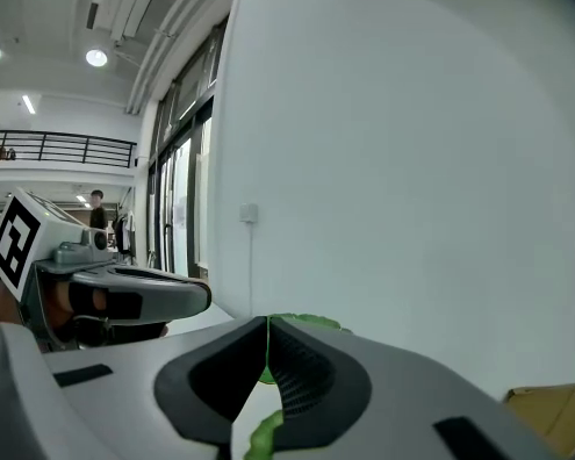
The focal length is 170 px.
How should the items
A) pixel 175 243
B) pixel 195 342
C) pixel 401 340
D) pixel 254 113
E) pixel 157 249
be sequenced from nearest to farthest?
pixel 195 342 → pixel 401 340 → pixel 254 113 → pixel 175 243 → pixel 157 249

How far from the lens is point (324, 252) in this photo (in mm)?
596

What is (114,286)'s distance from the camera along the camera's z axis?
0.274 ft

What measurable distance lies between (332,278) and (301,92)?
74.9cm

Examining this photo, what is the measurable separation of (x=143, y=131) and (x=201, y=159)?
3408 mm

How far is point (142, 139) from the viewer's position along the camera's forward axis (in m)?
3.26

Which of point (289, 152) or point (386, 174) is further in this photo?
point (289, 152)

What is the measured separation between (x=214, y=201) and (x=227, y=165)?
0.22 metres

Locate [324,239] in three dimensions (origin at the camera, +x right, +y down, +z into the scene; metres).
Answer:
(0.127, 0.033, 0.597)

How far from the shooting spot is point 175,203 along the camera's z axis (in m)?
2.21

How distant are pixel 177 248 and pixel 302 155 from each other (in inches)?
90.28

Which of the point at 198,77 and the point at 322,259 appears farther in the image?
the point at 198,77

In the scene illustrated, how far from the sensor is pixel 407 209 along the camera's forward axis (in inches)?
17.55

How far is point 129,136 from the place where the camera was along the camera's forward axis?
3629 mm

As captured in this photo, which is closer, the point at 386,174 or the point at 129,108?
the point at 386,174

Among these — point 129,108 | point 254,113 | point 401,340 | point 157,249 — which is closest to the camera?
point 401,340

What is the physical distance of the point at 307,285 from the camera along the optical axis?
0.64m

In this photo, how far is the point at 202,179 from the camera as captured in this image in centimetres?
179.4

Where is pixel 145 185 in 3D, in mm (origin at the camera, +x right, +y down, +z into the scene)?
(-3390, -1116, 3396)

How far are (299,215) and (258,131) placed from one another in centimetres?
47.7

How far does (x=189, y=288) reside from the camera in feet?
0.40

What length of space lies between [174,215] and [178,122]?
1.42 m

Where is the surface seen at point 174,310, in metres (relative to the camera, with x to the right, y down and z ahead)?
(-0.085, 0.062, 0.110)
